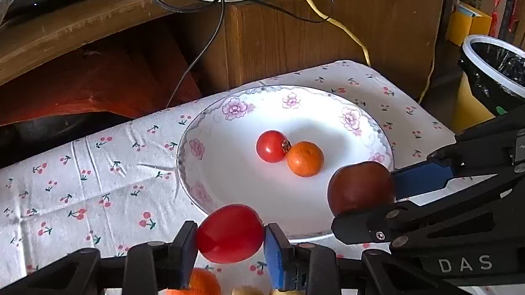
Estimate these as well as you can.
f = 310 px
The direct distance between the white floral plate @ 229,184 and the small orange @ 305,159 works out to 6.8 cm.
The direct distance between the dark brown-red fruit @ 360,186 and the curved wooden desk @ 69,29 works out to 25.4 cm.
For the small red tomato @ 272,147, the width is 2.8 cm.
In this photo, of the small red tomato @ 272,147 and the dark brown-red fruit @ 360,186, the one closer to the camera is the dark brown-red fruit.
